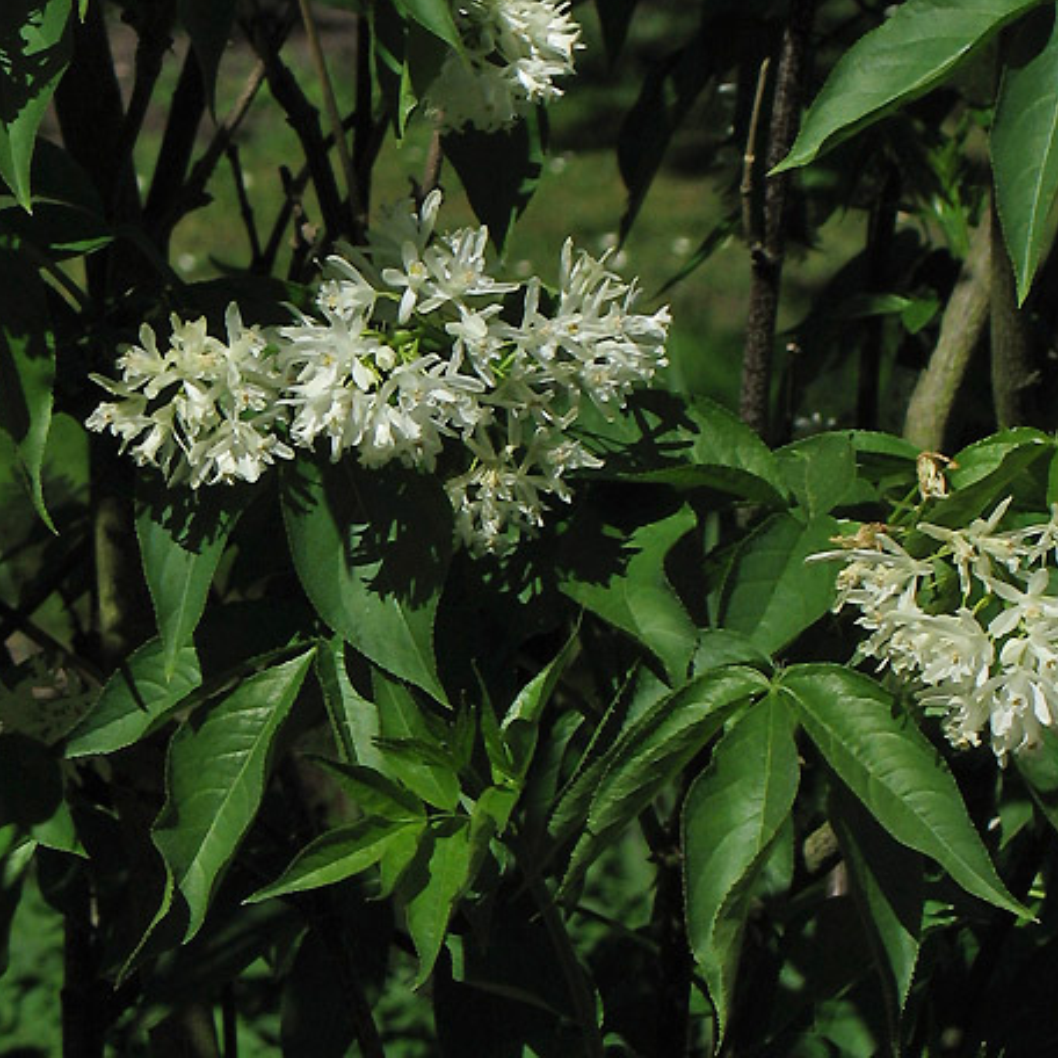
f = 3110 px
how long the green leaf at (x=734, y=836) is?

89 mm

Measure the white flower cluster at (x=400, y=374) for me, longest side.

153 mm

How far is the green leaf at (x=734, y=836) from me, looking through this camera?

808 mm

